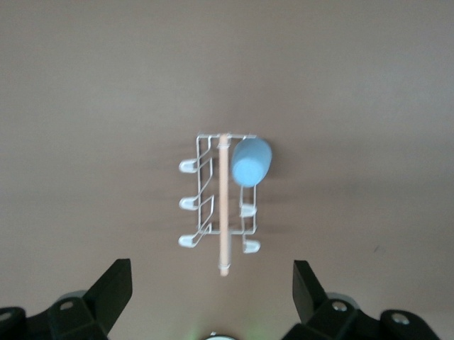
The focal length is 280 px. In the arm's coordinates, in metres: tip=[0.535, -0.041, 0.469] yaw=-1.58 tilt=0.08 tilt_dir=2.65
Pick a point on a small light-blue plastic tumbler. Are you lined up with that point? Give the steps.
Small light-blue plastic tumbler: pixel (251, 159)
Spot straight below the gripper: (232, 167)
Error right in the picture ≈ 0.038 m
Error up in the picture ≈ 0.035 m
Picture right, in the arm's axes = (cos(yaw), sin(yaw)) = (cos(-1.58), sin(-1.58)) = (-0.009, -1.000)
Picture up, in the arm's axes = (-sin(yaw), cos(yaw)) = (1.000, -0.009)
Move = error right * picture right + error up * picture up = 0.038 * (-0.009, -1.000) + 0.035 * (1.000, -0.009) = (0.035, -0.038) m
Goal = tip + move = (0.535, -0.041) + (0.035, -0.038) = (0.570, -0.079) m
Length of the move = sqrt(0.035^2 + (-0.038)^2) = 0.052 m
Lined up (within 0.02 m)? 0.052 >= 0.02, so no
